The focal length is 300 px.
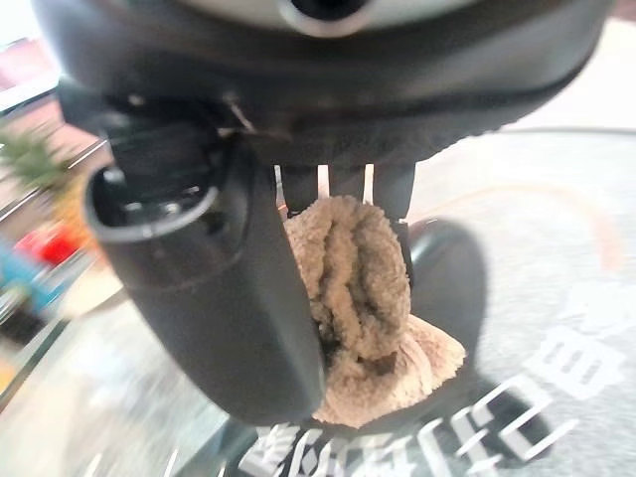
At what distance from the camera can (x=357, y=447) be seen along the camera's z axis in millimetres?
134

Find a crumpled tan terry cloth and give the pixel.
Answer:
[364, 317]

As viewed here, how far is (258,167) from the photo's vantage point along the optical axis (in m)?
0.062

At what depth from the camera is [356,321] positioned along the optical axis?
0.089 meters

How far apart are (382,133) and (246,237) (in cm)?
3.4

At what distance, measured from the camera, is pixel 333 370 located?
0.090 metres

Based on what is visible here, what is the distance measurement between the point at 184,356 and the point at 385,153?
0.066 m

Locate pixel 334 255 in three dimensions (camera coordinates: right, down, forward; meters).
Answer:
(0.004, 0.002, 0.089)

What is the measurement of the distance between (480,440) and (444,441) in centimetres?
1.3

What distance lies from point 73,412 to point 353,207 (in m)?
0.373

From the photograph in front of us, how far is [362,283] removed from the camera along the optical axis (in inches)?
3.51

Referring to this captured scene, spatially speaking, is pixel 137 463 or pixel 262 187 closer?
pixel 262 187

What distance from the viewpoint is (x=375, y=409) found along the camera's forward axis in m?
0.093

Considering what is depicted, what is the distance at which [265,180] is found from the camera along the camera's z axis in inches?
2.53

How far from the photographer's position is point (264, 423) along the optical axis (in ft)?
0.284

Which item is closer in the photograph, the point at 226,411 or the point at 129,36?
the point at 129,36

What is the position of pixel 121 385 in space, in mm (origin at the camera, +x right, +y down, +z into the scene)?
(-187, 129, 283)

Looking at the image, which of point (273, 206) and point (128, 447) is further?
point (128, 447)
